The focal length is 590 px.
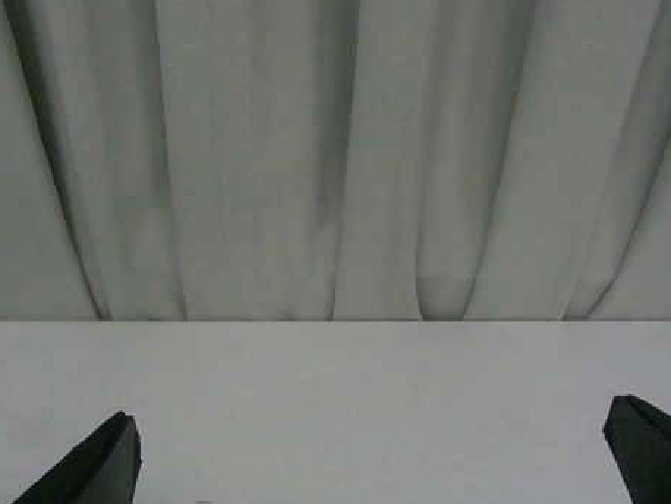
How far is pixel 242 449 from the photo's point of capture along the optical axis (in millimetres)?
428

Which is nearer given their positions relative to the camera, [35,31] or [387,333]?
[35,31]

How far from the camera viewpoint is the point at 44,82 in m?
0.437

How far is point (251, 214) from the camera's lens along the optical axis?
1.586 ft

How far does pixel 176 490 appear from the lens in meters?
0.392

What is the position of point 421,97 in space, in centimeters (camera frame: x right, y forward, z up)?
(6.1, 42.6, 11.0)

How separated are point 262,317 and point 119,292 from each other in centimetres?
13.9

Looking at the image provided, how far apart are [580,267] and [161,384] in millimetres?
386

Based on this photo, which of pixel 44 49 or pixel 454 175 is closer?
pixel 44 49

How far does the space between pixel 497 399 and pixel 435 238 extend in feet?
0.478

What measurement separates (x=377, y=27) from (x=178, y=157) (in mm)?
175

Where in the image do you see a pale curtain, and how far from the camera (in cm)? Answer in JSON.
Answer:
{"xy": [301, 119], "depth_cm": 44.7}

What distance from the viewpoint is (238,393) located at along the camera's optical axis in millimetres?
484

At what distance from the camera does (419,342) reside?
55.4cm

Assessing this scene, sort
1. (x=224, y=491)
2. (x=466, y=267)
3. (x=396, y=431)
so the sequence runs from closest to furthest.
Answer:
(x=224, y=491), (x=396, y=431), (x=466, y=267)

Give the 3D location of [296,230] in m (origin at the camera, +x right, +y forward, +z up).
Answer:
(-0.034, 0.500, 0.018)

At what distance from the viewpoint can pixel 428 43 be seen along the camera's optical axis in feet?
1.332

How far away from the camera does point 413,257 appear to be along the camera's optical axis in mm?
518
